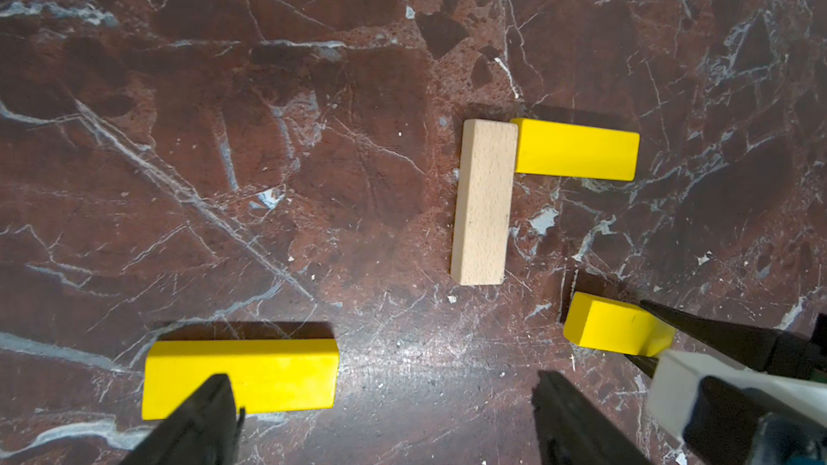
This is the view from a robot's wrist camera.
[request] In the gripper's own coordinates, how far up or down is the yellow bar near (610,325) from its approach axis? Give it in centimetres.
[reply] The gripper's vertical error to the yellow bar near (610,325), expressed in its own frame, is 9.5 centimetres down.
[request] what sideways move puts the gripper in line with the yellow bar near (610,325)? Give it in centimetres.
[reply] 14.6 centimetres right, approximately.
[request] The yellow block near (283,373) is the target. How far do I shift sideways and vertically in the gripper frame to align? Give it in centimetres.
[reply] Move the gripper 5.2 centimetres left and 7.6 centimetres down.
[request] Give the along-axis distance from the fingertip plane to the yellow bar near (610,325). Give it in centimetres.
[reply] That'd be 11.0 centimetres.
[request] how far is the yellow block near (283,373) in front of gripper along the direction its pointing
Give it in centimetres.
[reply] Around 6.3 centimetres forward.
